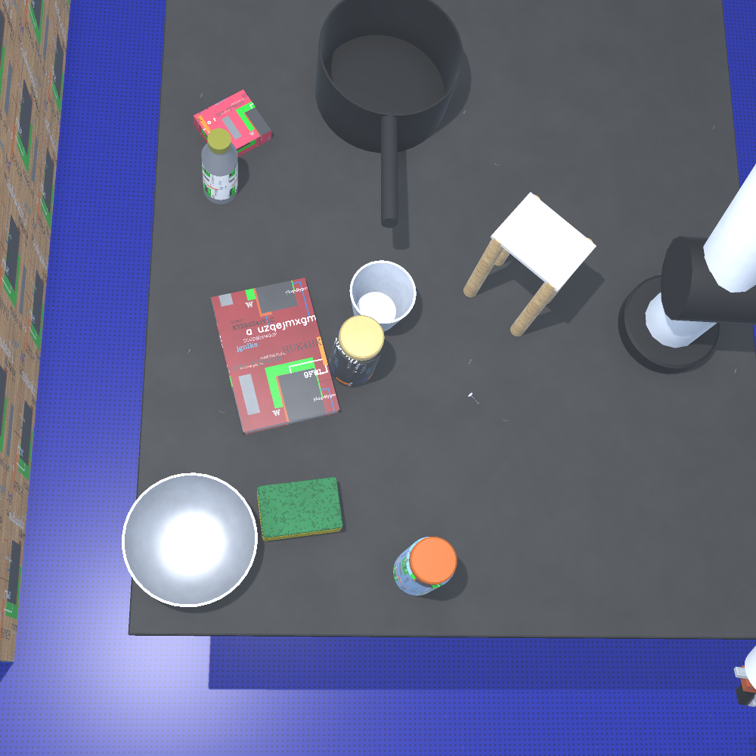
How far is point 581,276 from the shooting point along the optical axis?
5.265ft

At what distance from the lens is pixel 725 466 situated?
1554 mm

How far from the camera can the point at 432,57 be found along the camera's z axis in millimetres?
1656

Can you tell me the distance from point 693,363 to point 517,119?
0.443 metres

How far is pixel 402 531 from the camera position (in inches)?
58.02

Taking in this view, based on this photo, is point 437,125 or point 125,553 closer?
point 125,553

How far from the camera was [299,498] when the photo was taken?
4.695 ft

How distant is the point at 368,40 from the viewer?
65.40 inches

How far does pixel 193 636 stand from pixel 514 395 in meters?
1.043

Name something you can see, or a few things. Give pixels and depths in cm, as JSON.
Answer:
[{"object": "box", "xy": [236, 122], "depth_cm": 157.2}, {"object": "sponge", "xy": [299, 509], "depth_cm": 142.7}]

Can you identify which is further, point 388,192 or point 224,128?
point 224,128

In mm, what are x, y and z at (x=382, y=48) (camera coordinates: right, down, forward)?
(7, -487, 1660)

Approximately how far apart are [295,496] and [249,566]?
110 millimetres

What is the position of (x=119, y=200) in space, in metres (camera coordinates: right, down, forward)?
(-0.575, -0.395, 2.503)

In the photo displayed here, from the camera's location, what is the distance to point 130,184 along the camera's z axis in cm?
251.6

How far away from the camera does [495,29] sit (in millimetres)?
1698

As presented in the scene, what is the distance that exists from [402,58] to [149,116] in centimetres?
107.3

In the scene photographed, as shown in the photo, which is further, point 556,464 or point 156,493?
point 556,464
